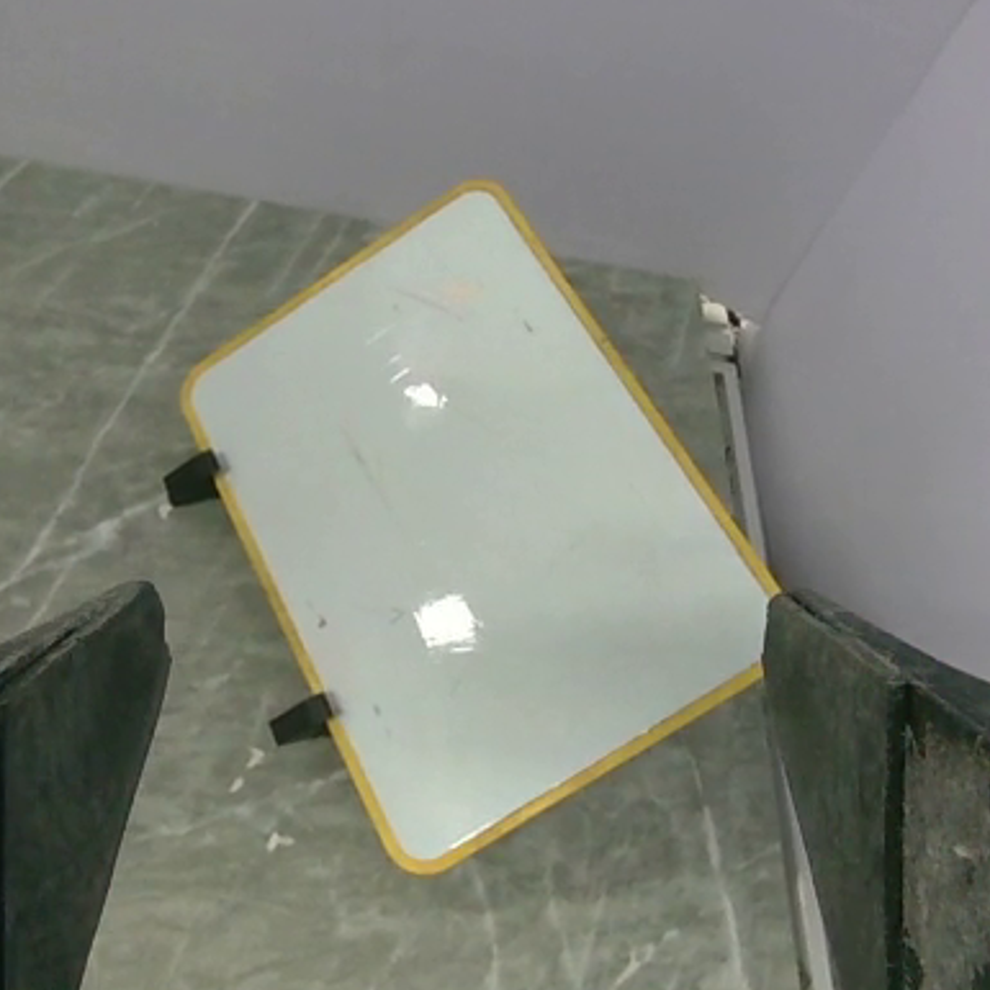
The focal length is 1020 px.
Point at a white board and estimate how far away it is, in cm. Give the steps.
Position in the image: (515, 585)
Edge pixels: (289, 634), (651, 407)
Size in pixels = √((651 − 289)² + (634 − 407)²) = 427 px
Actual size ≈ 20.8 cm
Depth = focal length × actual size ÷ size in pixels = 1020 × 20.8 ÷ 427 = 49.7 cm
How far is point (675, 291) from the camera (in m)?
0.743
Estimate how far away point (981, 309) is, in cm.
50.3
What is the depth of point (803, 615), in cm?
13.3
